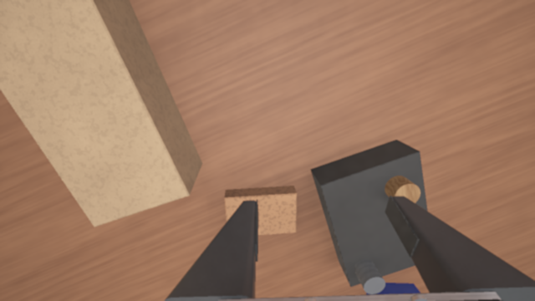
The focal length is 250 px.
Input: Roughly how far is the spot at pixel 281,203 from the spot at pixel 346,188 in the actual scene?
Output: 5.1 centimetres
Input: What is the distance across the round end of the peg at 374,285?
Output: 1.7 centimetres
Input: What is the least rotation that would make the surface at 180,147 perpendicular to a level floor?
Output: 0 degrees
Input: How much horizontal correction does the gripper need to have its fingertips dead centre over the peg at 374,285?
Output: 10.2 centimetres
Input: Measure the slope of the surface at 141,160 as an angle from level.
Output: 0 degrees
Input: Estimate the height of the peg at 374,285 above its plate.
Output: 1.8 centimetres
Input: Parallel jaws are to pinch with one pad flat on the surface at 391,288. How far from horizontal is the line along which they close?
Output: 0 degrees
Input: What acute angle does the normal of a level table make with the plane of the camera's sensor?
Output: 70 degrees
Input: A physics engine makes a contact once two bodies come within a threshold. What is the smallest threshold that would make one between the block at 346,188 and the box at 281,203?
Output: 1.7 centimetres
